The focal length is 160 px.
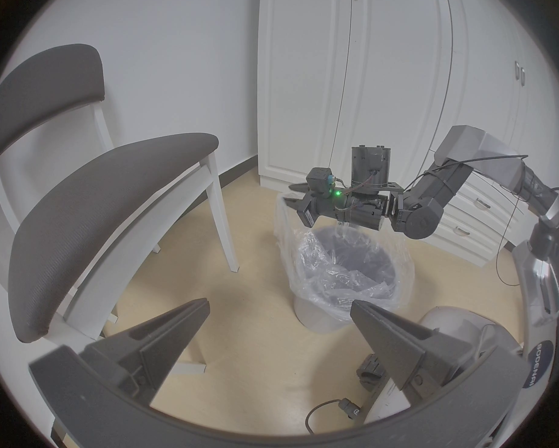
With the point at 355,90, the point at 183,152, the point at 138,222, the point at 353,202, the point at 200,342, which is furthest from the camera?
the point at 355,90

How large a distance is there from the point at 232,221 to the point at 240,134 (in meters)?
0.616

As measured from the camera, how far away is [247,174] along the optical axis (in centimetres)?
112.3

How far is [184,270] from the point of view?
0.519 metres

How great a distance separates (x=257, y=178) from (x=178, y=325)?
108.6cm

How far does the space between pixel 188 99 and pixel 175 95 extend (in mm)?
68

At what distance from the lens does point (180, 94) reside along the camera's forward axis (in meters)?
0.476

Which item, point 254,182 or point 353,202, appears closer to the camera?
point 353,202

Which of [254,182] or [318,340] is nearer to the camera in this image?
[318,340]

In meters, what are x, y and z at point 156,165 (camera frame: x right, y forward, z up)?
(-0.149, 0.154, 0.072)

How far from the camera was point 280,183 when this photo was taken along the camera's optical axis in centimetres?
91.2

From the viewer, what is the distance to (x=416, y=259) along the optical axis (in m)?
0.599

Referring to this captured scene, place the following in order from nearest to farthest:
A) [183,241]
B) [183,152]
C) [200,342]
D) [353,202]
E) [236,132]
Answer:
[183,152] → [353,202] → [200,342] → [183,241] → [236,132]

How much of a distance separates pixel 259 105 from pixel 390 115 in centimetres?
59.5

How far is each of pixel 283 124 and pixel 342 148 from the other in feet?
0.987

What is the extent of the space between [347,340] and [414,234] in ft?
1.184

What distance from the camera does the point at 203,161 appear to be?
27.1 cm

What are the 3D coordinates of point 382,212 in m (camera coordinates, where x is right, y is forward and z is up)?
(0.169, 0.228, 0.019)

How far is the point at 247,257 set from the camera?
58.5cm

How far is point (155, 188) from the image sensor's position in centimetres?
14.5

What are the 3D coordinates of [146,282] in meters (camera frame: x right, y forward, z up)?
(-0.500, 0.459, -0.217)

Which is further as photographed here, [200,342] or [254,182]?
[254,182]

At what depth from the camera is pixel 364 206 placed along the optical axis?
23.8 cm
